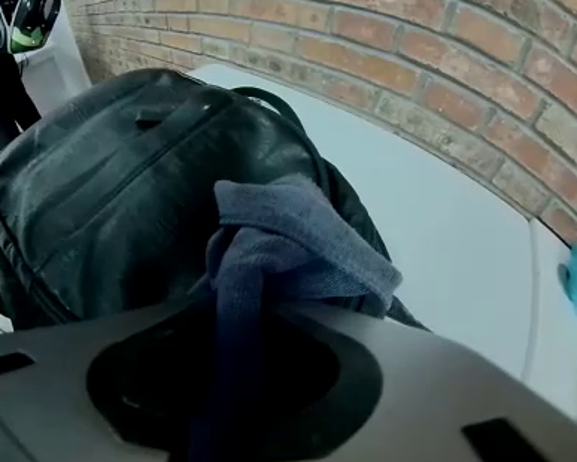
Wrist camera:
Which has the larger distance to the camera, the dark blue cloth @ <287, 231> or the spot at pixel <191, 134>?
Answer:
The spot at pixel <191, 134> sits farther back.
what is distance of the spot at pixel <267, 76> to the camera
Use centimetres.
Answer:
Its depth is about 43.9 cm.
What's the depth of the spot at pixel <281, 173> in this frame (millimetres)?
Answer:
Maybe 169 mm.
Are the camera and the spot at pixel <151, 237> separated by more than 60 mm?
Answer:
Yes.
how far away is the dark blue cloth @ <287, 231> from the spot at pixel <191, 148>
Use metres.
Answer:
0.106 m
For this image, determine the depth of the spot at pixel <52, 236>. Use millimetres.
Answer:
About 92 mm from the camera.
